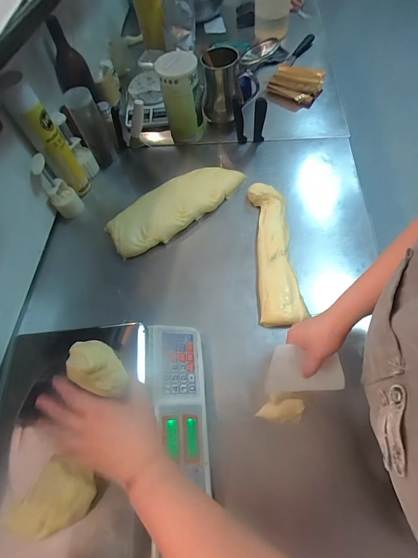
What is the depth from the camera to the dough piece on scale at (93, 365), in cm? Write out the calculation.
Opposite edges: (65, 373), (127, 373)
True size across the line of sight ~ 9.4 cm
Apparent size = 127 - 65 = 62 px
Focal length ~ 290 px
Distance from the camera = focal length * true size / apparent size = 290 * 9.4 / 62 = 44.0 cm
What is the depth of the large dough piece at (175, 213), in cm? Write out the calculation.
Opposite edges: (116, 252), (236, 170)
True size across the line of sight ~ 36.1 cm
Apparent size = sqrt((236 - 116)**2 + (252 - 170)**2) = 145 px
Distance from the camera = focal length * true size / apparent size = 290 * 36.1 / 145 = 72.2 cm
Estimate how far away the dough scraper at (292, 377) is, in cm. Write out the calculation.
Opposite edges: (265, 384), (344, 377)
True size across the line of sight ~ 13.2 cm
Apparent size = sqrt((344 - 265)**2 + (384 - 377)**2) = 79 px
Distance from the camera = focal length * true size / apparent size = 290 * 13.2 / 79 = 48.5 cm
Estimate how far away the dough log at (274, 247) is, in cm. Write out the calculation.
Opposite edges: (270, 185), (283, 327)
True size across the line of sight ~ 32.3 cm
Apparent size = sqrt((283 - 270)**2 + (327 - 185)**2) = 143 px
Distance from the camera = focal length * true size / apparent size = 290 * 32.3 / 143 = 65.5 cm
